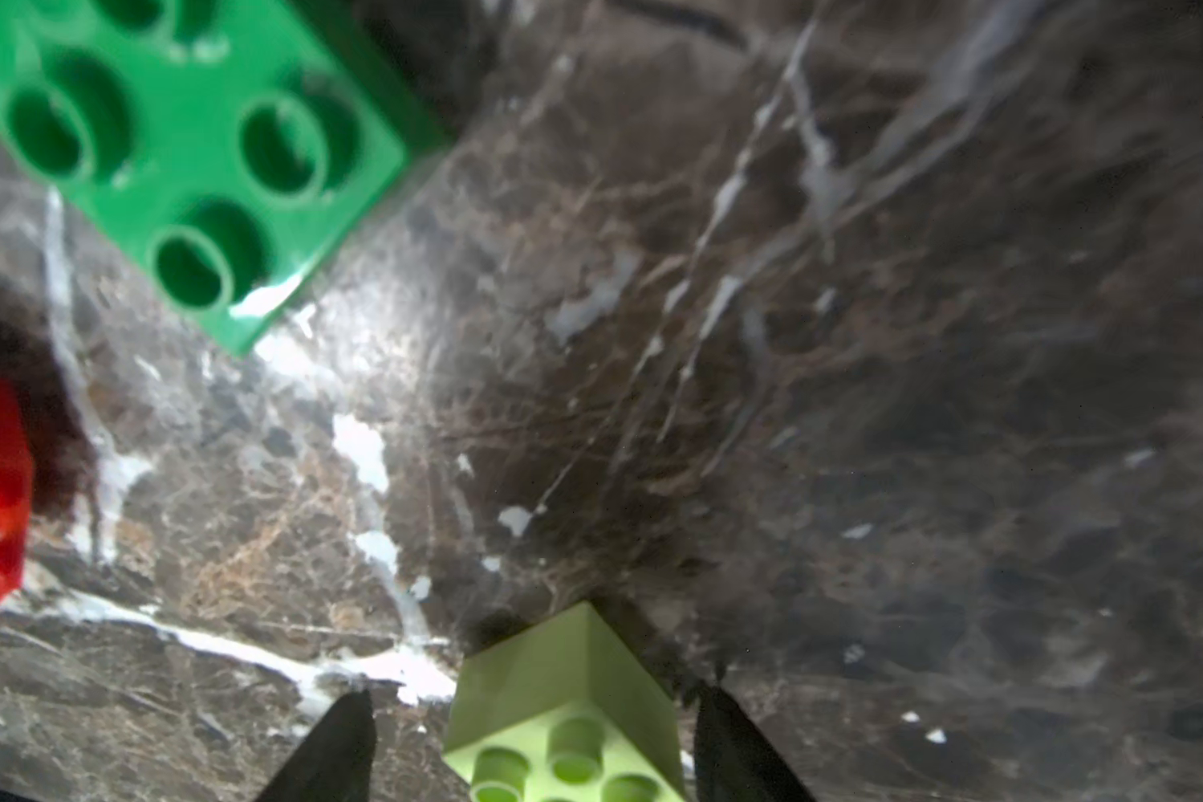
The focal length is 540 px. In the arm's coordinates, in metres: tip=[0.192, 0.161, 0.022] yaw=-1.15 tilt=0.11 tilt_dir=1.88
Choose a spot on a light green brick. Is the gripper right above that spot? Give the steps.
Light green brick: at (562, 716)
Going straight down, the gripper lands at: (527, 719)
Offset right in the picture ≈ 0.006 m
Offset up in the picture ≈ 0.007 m
Picture right, in the arm's axes = (cos(yaw), sin(yaw)) = (cos(-1.15), sin(-1.15)) = (0.408, -0.913)
Picture up, in the arm's axes = (-sin(yaw), cos(yaw)) = (0.913, 0.408)
Move = offset right × picture right + offset up × picture up = 0.006 × (0.408, -0.913) + 0.007 × (0.913, 0.408) = (0.009, -0.003) m
Target = tip + move = (0.192, 0.161) + (0.009, -0.003) = (0.201, 0.158) m
Length of the move = √(0.009² + (-0.003)²) = 0.009 m
Lined up (within 0.02 m)? 0.009 < 0.02, so yes
